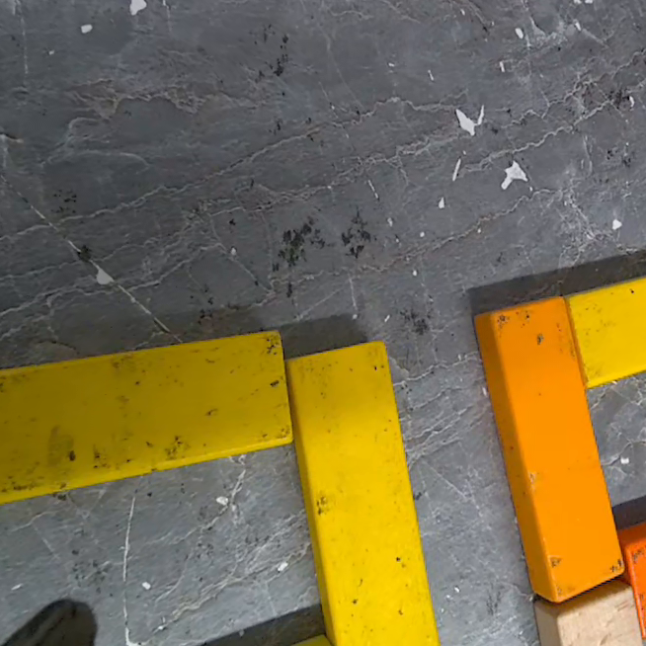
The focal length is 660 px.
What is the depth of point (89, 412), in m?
0.167
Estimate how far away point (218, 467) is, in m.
0.189
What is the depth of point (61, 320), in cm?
18.1
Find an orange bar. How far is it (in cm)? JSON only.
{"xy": [537, 392], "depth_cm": 21.4}
